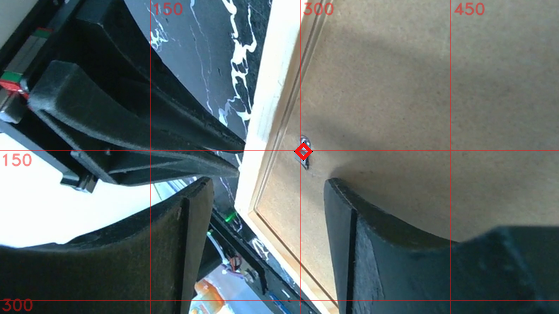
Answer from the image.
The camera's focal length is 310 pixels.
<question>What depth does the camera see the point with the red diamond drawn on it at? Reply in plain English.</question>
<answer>The depth at the point with the red diamond drawn on it is 0.15 metres.</answer>
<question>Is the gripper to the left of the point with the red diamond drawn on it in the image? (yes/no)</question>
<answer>Yes</answer>
